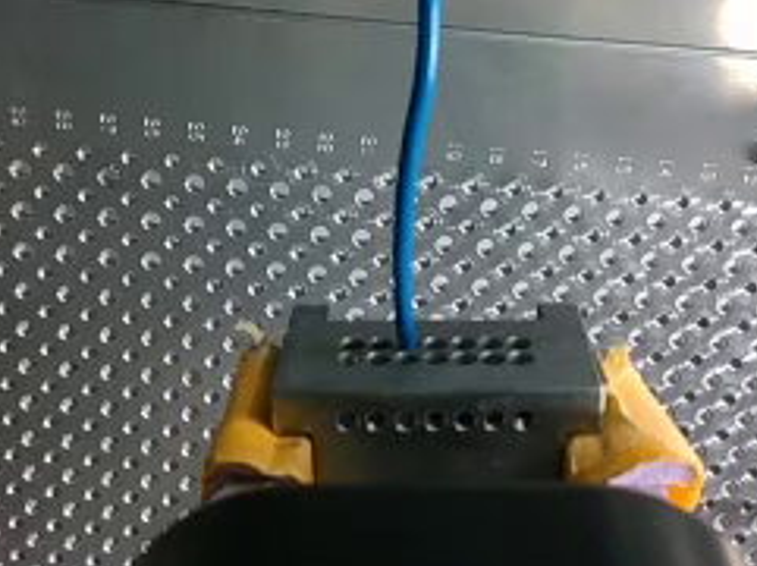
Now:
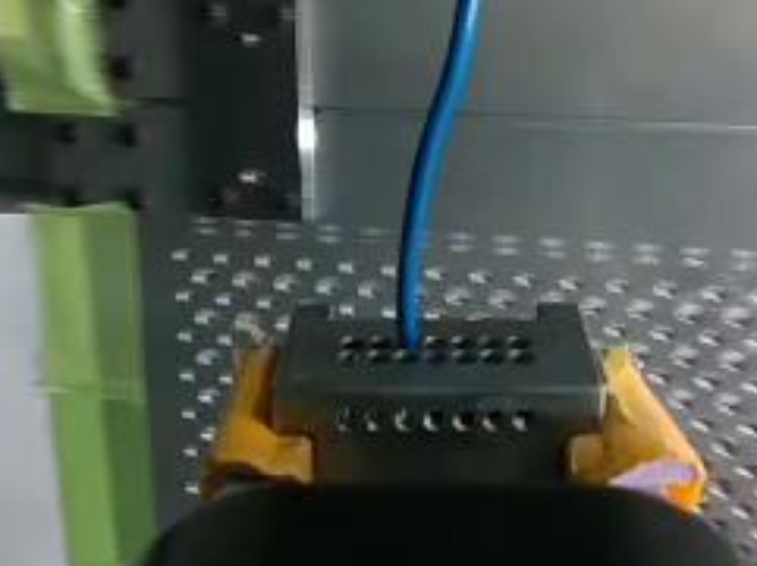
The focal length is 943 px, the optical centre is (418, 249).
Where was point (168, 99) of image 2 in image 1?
out of view
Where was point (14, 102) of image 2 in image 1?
out of view
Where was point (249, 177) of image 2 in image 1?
out of view
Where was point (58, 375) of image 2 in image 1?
out of view
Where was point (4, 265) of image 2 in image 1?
out of view
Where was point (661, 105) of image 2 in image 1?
out of view
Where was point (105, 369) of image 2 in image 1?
out of view
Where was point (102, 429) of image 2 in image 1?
out of view
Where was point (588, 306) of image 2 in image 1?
[146, 180]
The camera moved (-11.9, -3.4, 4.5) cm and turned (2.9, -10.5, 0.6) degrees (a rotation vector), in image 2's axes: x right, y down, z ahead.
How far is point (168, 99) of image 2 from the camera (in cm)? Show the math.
In image 1: out of view, so can't triangulate
Depth by eye ~ 42.2 cm
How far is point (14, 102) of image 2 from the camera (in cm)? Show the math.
In image 1: out of view, so can't triangulate
Depth by eye ~ 43.5 cm
